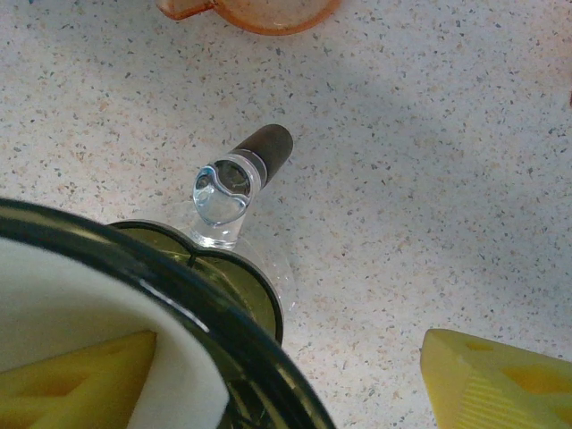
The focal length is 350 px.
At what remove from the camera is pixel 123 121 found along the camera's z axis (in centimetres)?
22.0

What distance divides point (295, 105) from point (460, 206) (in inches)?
5.12

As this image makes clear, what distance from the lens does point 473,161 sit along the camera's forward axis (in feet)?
0.78

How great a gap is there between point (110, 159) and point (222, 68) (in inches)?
3.63

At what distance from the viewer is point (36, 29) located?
8.49 inches

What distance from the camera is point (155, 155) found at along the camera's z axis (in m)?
0.22

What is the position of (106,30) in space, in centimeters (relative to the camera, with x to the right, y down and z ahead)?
(-11.4, -11.8, 21.9)

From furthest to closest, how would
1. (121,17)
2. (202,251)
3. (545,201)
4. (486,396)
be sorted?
(545,201) > (121,17) > (202,251) > (486,396)

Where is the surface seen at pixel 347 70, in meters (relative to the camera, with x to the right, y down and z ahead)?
(0.039, -0.098, 0.230)

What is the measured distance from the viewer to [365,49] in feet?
0.76

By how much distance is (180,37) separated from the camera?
0.22 m

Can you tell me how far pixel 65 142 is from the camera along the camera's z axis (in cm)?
21.8

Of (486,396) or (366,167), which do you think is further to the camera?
(366,167)

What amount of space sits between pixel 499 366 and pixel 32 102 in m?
0.27

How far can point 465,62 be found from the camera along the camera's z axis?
235 millimetres

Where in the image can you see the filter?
[98, 304]

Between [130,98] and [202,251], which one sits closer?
[202,251]

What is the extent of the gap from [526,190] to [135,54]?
27.6 cm
